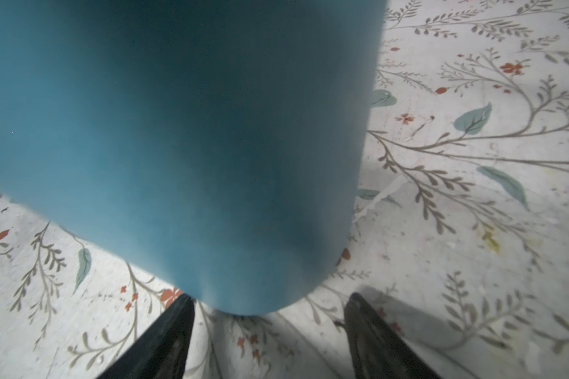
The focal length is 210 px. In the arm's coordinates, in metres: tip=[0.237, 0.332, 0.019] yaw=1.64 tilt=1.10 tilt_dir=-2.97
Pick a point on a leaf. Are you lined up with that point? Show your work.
Leaf: at (509, 183)
Spot straight below the gripper: (268, 306)
Gap right in the image ≈ 0.127 m
Gap up in the image ≈ 0.049 m
Image right, in the arm's axes = (cos(yaw), sin(yaw)) = (cos(1.64), sin(1.64)) = (-0.069, 0.998)
Image up, in the arm's axes = (-sin(yaw), cos(yaw)) = (-0.998, -0.069)
Move = gap right × image right + gap up × image up = 0.127 × (-0.069, 0.998) + 0.049 × (-0.998, -0.069) = (-0.058, 0.123) m
Goal = tip + move = (0.237, 0.332) + (-0.058, 0.123) = (0.179, 0.455) m
Distance to move = √((-0.058)² + 0.123²) = 0.136 m
Lined up (within 0.02 m)? 0.136 ≥ 0.02, so no
